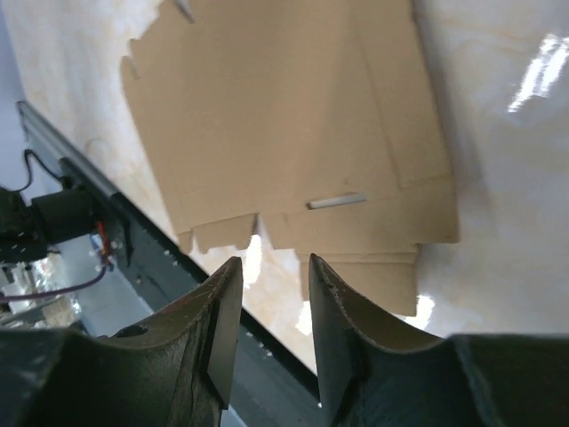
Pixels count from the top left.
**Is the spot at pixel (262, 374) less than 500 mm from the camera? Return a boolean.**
true

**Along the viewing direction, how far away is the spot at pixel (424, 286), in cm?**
15.8 cm

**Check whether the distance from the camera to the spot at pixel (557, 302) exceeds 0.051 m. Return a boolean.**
true

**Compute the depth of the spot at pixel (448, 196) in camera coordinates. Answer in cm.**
13.5 cm

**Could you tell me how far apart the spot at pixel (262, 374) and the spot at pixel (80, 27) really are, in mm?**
359 mm

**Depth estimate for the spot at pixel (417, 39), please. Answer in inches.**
5.0 in

